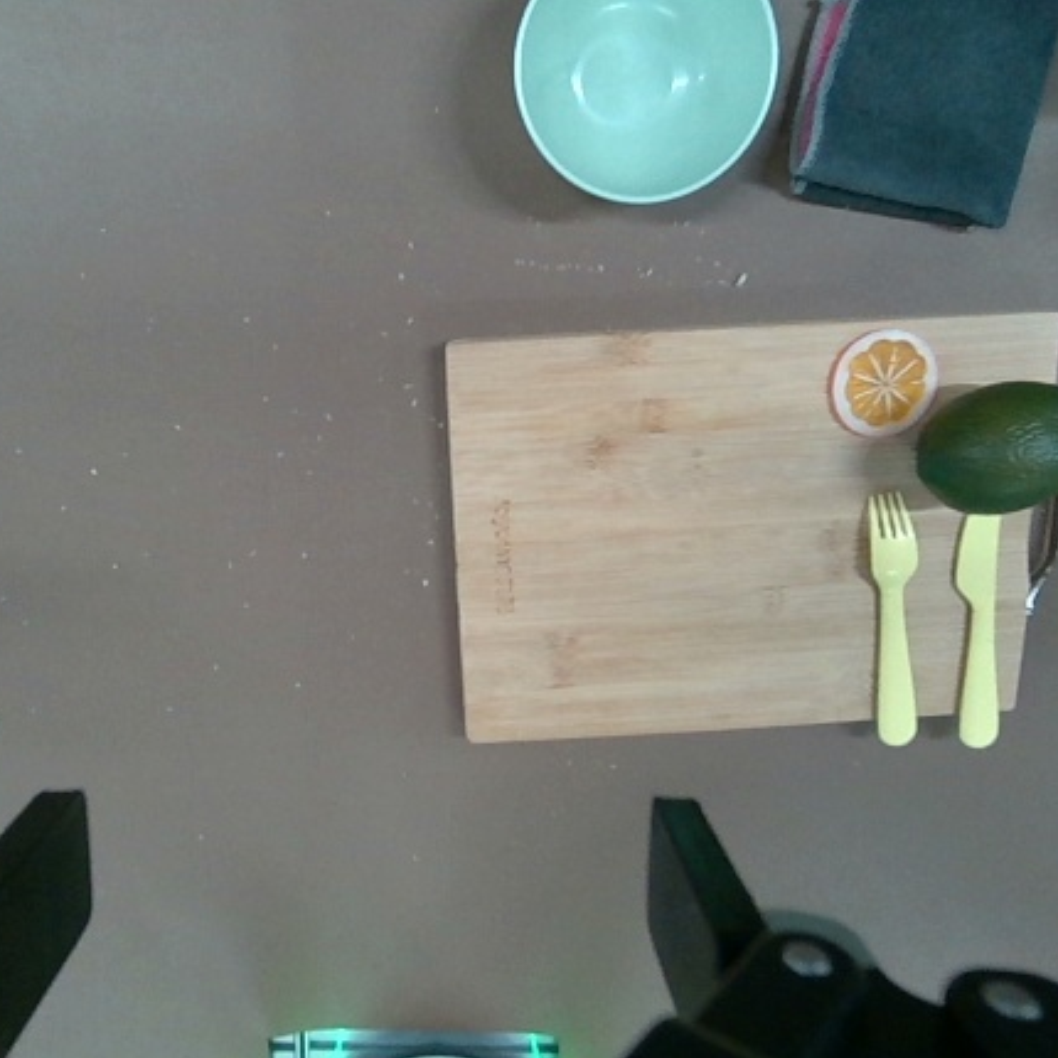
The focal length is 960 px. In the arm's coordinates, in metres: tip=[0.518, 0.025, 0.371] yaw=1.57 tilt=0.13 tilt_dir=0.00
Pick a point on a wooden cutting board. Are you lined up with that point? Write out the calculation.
Wooden cutting board: at (663, 488)
Spot straight below the gripper: (414, 418)
Offset right in the picture ≈ 0.135 m
Offset up in the picture ≈ -0.038 m
Picture right, in the arm's axes = (cos(yaw), sin(yaw)) = (cos(1.57), sin(1.57)) = (0.001, 1.000)
Picture up, in the arm's axes = (-sin(yaw), cos(yaw)) = (-1.000, 0.001)
Move = offset right × picture right + offset up × picture up = 0.135 × (0.001, 1.000) + (-0.038) × (-1.000, 0.001) = (0.038, 0.135) m
Goal = tip + move = (0.518, 0.025) + (0.038, 0.135) = (0.556, 0.160) m
Length of the move = √(0.038² + 0.135²) = 0.140 m
Lined up (within 0.02 m)? 0.140 ≥ 0.02, so no
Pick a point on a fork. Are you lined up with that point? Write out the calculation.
Fork: at (891, 537)
Spot straight below the gripper: (414, 418)
Offset right in the picture ≈ 0.260 m
Offset up in the picture ≈ -0.065 m
Picture right, in the arm's axes = (cos(yaw), sin(yaw)) = (cos(1.57), sin(1.57)) = (0.001, 1.000)
Picture up, in the arm's axes = (-sin(yaw), cos(yaw)) = (-1.000, 0.001)
Move = offset right × picture right + offset up × picture up = 0.260 × (0.001, 1.000) + (-0.065) × (-1.000, 0.001) = (0.065, 0.260) m
Goal = tip + move = (0.518, 0.025) + (0.065, 0.260) = (0.583, 0.285) m
Length of the move = √(0.065² + 0.260²) = 0.268 m
Lined up (within 0.02 m)? 0.268 ≥ 0.02, so no
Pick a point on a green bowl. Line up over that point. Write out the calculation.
Green bowl: at (645, 65)
Spot straight below the gripper: (414, 418)
Offset right in the picture ≈ 0.117 m
Offset up in the picture ≈ 0.177 m
Picture right, in the arm's axes = (cos(yaw), sin(yaw)) = (cos(1.57), sin(1.57)) = (0.001, 1.000)
Picture up, in the arm's axes = (-sin(yaw), cos(yaw)) = (-1.000, 0.001)
Move = offset right × picture right + offset up × picture up = 0.117 × (0.001, 1.000) + 0.177 × (-1.000, 0.001) = (-0.177, 0.117) m
Goal = tip + move = (0.518, 0.025) + (-0.177, 0.117) = (0.341, 0.142) m
Length of the move = √((-0.177)² + 0.117²) = 0.212 m
Already lined up (within 0.02 m)? 0.212 ≥ 0.02, so no
